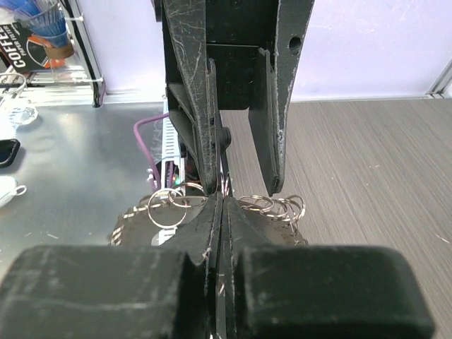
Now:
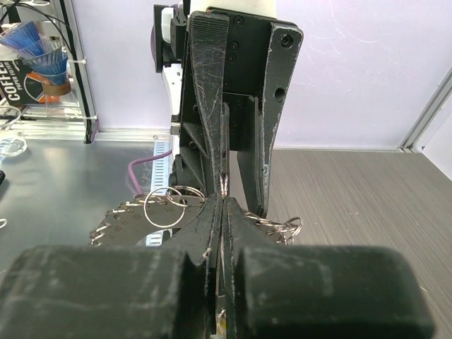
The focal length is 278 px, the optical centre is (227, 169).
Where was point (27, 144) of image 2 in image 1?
[37, 111]
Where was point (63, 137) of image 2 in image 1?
[72, 102]
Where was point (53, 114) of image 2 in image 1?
[60, 79]
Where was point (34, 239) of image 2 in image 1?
[54, 203]
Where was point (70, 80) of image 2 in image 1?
[72, 41]
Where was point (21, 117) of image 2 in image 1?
[29, 84]
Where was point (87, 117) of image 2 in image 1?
[93, 80]
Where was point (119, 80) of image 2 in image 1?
[121, 37]
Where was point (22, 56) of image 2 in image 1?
[18, 17]
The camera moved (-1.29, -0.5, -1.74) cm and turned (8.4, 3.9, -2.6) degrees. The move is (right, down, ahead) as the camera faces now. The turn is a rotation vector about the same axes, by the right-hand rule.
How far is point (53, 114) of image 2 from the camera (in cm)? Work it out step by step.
Same point in image 1: (60, 79)
Lens distortion: small
With the camera's turn undone = (60, 79) rotated by (-8.4, -3.9, 2.6) degrees = (44, 112)
Shift in x = 44 - 53 = -9 px, too small to triangulate
Estimated depth: about 78.3 cm
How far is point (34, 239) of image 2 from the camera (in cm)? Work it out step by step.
Same point in image 1: (54, 203)
Lens distortion: small
With the camera's turn undone = (54, 203) rotated by (-8.4, -3.9, 2.6) degrees = (19, 239)
Shift in x = 19 - 34 = -15 px
Pixels from centre = 19 - 227 = -208 px
Depth = (focal length * move right - pixels from centre * move ahead) / shift = (278 * (-1.29) - (-208) * (-1.74)) / (-15) = (-358.62 - 361.92) / (-15) = -720.54 / (-15) = 48.0 cm
